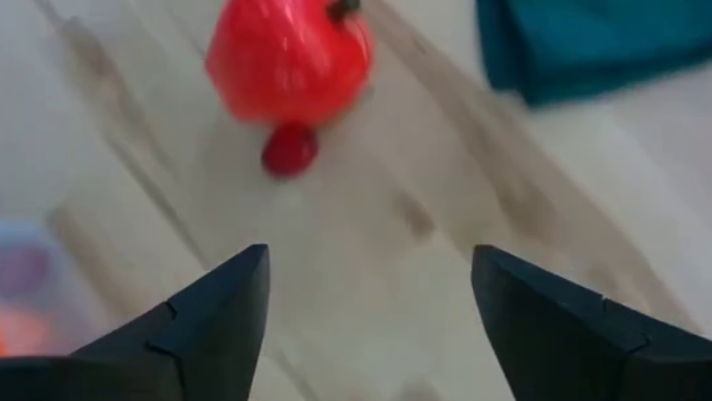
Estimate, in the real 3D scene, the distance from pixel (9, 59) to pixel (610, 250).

I get 0.275m.

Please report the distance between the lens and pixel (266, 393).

The camera is 0.181m from pixel (266, 393).

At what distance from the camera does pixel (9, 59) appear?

Looks like 0.187m.

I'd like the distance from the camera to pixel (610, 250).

Maybe 0.183m.

